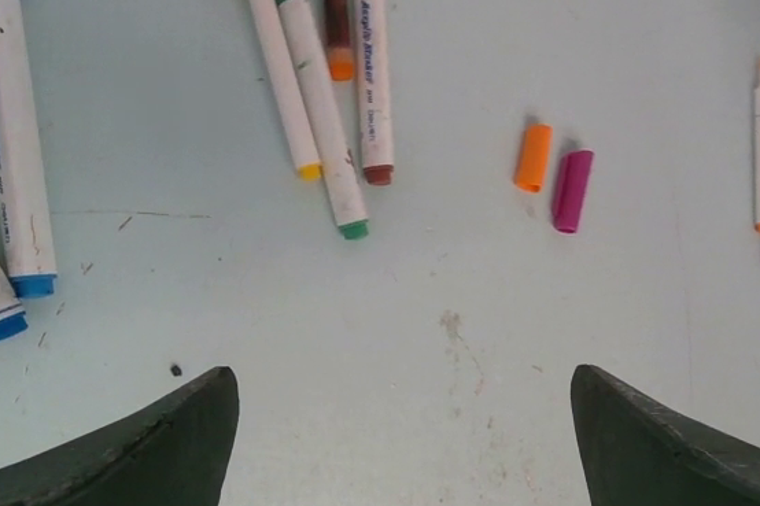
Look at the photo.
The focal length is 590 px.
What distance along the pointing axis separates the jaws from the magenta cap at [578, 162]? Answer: 15.9 cm
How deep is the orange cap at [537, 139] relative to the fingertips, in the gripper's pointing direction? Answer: 15.8 cm
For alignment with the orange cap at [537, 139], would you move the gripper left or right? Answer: right
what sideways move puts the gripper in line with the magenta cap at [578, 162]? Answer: right: 8.4 cm
